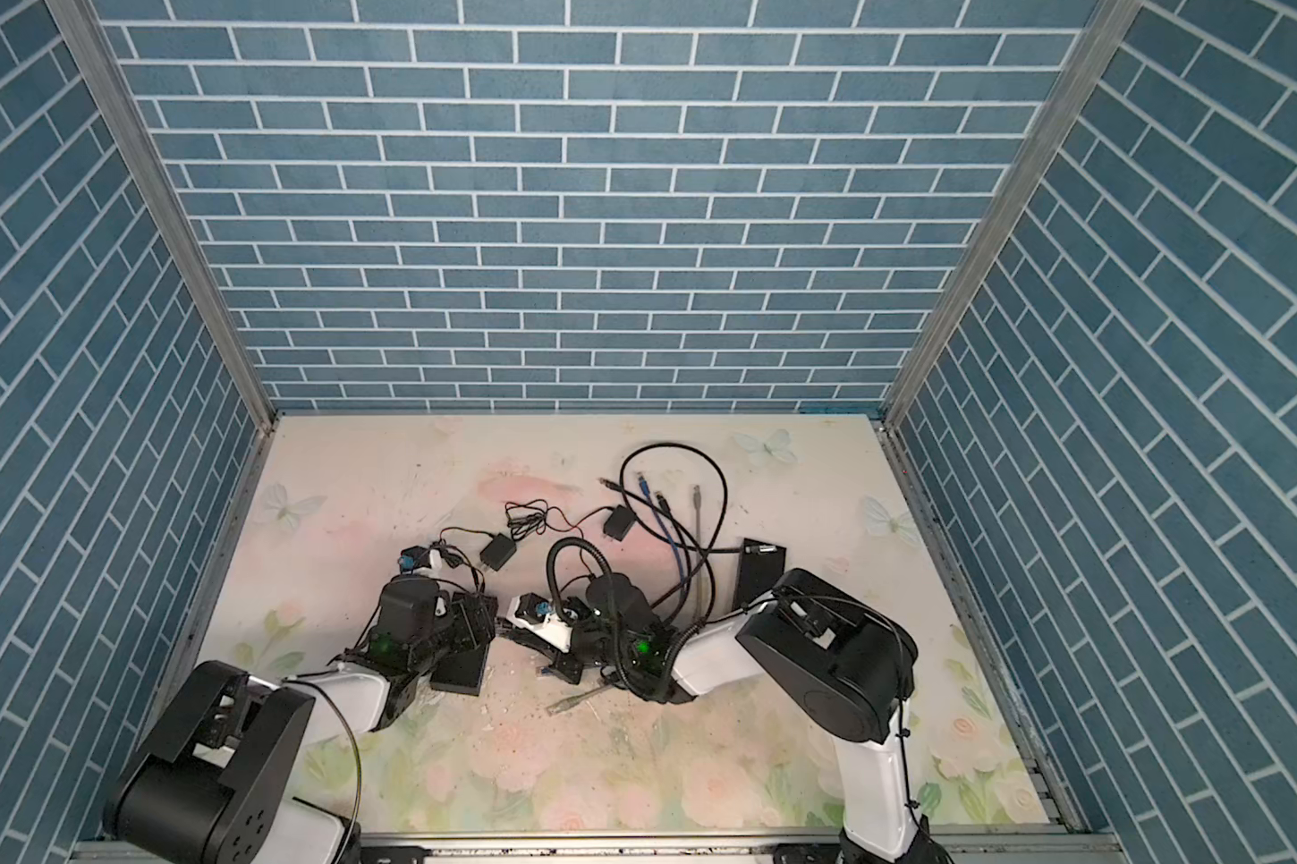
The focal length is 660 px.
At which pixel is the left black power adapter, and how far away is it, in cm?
(501, 550), 103.0 cm
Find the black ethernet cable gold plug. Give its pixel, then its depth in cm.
(623, 490), 111.6 cm
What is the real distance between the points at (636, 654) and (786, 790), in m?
0.271
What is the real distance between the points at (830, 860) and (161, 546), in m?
0.970
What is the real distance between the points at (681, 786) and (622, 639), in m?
0.225
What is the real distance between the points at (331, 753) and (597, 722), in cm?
34.7
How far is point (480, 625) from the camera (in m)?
0.853
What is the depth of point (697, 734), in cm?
86.5
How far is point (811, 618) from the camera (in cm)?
60.1
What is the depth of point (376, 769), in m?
0.835
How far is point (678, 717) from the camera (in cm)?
87.6
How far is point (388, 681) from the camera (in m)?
0.667
